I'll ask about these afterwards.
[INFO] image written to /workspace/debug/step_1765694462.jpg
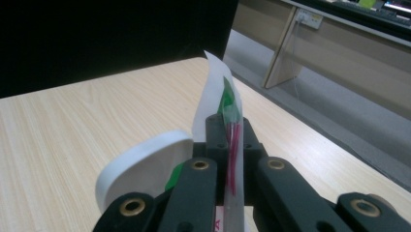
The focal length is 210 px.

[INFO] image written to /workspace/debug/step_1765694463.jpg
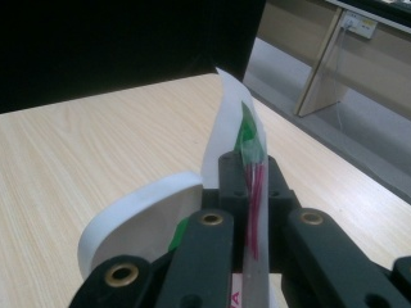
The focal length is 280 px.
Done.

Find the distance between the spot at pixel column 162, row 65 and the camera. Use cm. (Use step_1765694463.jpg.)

Around 115 cm.

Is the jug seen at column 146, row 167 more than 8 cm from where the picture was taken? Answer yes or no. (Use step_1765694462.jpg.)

Yes.

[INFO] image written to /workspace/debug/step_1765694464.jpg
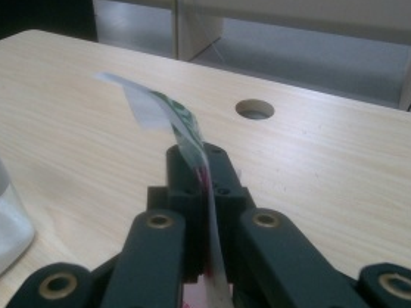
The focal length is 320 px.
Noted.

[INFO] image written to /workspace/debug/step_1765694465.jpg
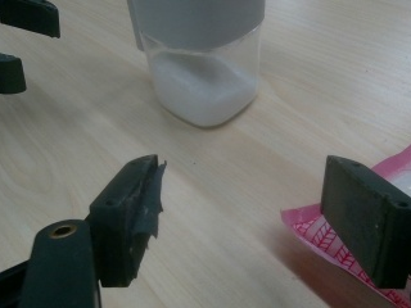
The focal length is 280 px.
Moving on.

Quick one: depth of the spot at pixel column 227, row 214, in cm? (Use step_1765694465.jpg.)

Around 17 cm.

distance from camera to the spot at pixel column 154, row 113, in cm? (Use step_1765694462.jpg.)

Around 42 cm.

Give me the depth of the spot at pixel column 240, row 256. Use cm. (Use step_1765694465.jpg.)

Around 15 cm.

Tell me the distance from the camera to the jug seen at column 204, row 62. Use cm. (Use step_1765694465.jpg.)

Around 19 cm.

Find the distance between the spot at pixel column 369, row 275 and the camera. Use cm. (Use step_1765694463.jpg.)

Around 5 cm.

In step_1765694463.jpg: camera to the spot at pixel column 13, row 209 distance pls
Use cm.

Around 31 cm.

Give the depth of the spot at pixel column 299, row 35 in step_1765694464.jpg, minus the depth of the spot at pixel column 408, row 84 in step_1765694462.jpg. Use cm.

115 cm.

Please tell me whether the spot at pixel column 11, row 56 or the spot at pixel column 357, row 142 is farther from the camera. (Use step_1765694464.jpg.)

The spot at pixel column 11, row 56.

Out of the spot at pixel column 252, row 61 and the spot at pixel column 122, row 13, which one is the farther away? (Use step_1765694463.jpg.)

The spot at pixel column 252, row 61.

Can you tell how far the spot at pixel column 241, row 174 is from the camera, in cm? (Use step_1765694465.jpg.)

Around 19 cm.

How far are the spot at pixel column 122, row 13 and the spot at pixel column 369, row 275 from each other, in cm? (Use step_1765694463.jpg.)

Around 104 cm.

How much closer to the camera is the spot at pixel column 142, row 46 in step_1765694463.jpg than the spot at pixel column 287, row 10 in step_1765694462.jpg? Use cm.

43 cm.

